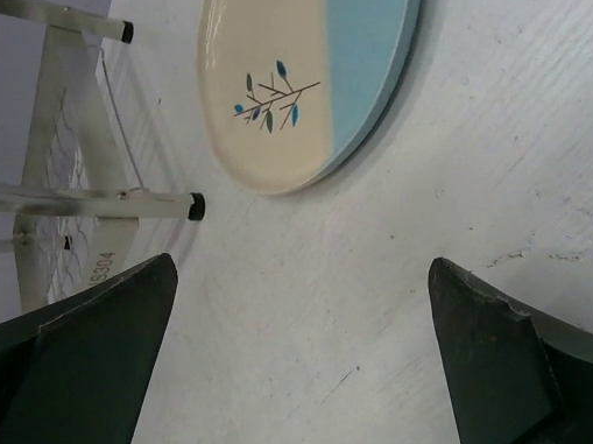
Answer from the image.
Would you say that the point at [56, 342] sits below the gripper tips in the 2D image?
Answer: Yes.
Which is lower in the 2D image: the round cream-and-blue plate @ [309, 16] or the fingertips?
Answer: In the 2D image, the fingertips appear lower than the round cream-and-blue plate @ [309, 16].
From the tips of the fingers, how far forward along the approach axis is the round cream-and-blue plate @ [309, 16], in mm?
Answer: I'd say 174 mm.
